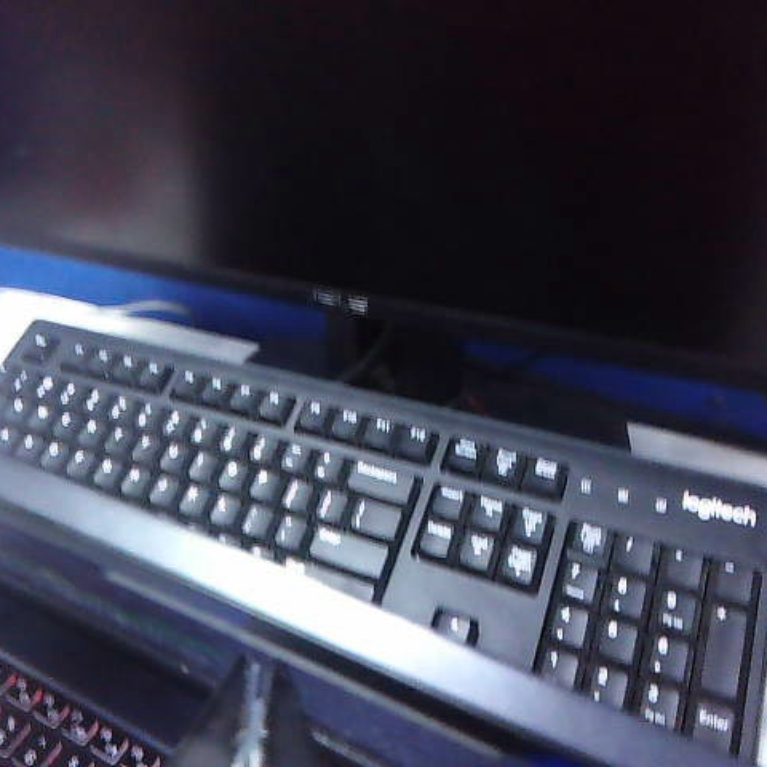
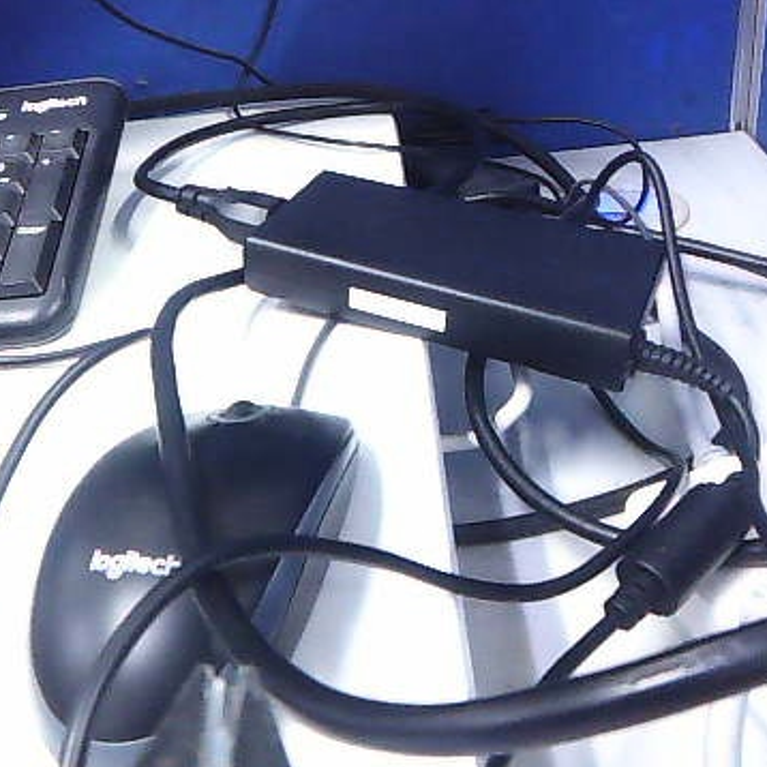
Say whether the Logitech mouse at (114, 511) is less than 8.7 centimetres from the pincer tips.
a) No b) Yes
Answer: a) No
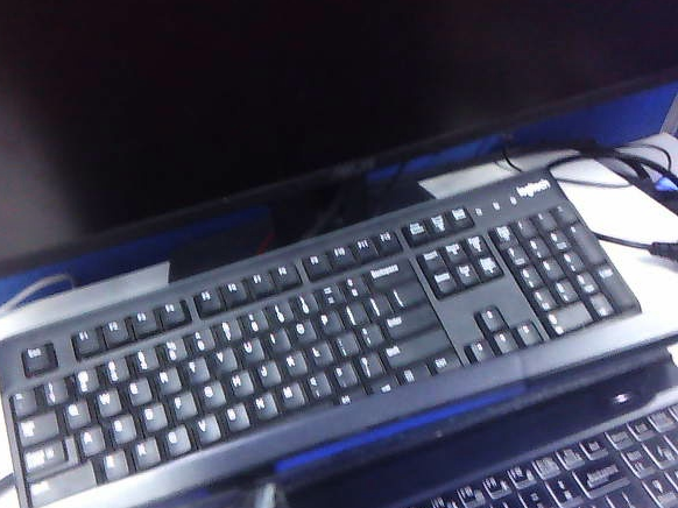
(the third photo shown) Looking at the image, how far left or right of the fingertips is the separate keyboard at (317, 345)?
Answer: right: 0.9 centimetres
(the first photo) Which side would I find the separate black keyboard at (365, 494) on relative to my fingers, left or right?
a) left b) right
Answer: b) right
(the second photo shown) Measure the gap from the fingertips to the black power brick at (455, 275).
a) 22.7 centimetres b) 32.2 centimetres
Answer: a) 22.7 centimetres
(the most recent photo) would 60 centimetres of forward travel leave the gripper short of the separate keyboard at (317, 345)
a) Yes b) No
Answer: b) No
